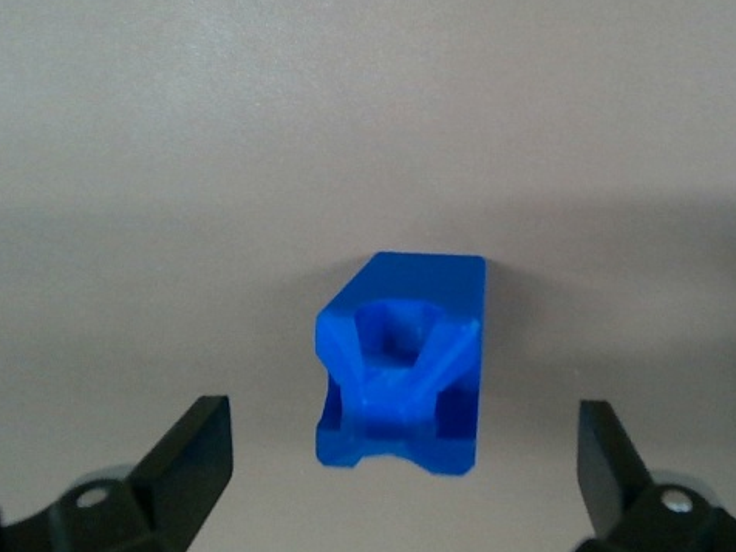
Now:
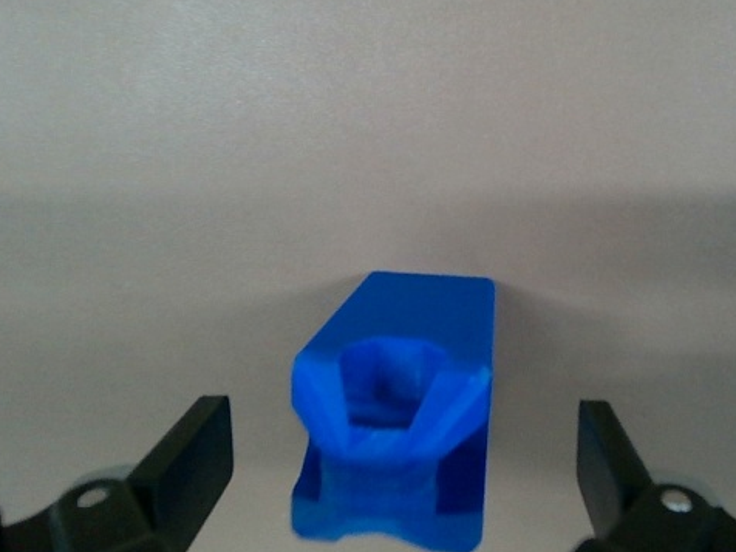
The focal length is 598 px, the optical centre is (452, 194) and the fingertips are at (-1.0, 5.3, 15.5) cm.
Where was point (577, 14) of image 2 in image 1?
[554, 23]
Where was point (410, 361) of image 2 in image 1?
[413, 319]
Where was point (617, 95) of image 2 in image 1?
[590, 93]
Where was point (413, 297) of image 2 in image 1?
[414, 271]
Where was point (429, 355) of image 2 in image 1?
[428, 313]
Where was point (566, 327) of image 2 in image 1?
[550, 298]
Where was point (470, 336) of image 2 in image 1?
[464, 298]
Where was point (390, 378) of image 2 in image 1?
[396, 334]
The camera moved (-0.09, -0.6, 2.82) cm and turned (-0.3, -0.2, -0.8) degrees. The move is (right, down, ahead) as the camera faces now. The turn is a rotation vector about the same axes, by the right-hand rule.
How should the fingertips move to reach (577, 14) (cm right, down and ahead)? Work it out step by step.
Same point in image 1: (554, 23)
Lens distortion: small
With the camera's turn undone = (554, 23) rotated by (0.3, 0.2, 0.8) degrees = (559, 21)
Shift in x = 559 - 577 = -18 px
Pixels from centre = 559 - 452 = 107 px
Depth = (focal length · move right - pixels from centre · move ahead) / shift = (598 · (-0.09) - 107 · 2.82) / (-18) = (-53.82 - 301.74) / (-18) = -355.56 / (-18) = 19.8 cm
Right of the camera = (x - centre x) · depth / focal length = (577 - 452) · 19.8 / 598 = 4.1 cm
Down from the camera = (y - centre y) · depth / focal length = (14 - 194) · 19.8 / 598 = -6.0 cm
From the fingertips = (right, down, depth) - fingertips = (4.1, -6.0, 19.8) - (-1.0, 5.3, 15.5) = (5.1, -11.3, 4.3) cm
Would closing now pinch that exact spot? no
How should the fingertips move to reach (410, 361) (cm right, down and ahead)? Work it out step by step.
Same point in image 1: (413, 319)
Lens distortion: small
With the camera's turn undone = (413, 319) rotated by (0.3, 0.2, 0.8) degrees = (413, 315)
Shift in y = 315 - 361 = -46 px
Pixels from centre = 315 - 194 = 121 px
Depth = (focal length · move down - pixels from centre · move ahead) / shift = (598 · (-0.6) - 121 · 2.82) / (-46) = (-358.8 - 341.22) / (-46) = -700.02 / (-46) = 15.2 cm
Right of the camera = (x - centre x) · depth / focal length = (410 - 452) · 15.2 / 598 = -1.1 cm
Down from the camera = (y - centre y) · depth / focal length = (361 - 194) · 15.2 / 598 = 4.2 cm
From the fingertips = (right, down, depth) - fingertips = (-1.1, 4.2, 15.2) - (-1.0, 5.3, 15.5) = (-0.1, -1.1, -0.3) cm
Would closing now pinch that exact spot? maybe
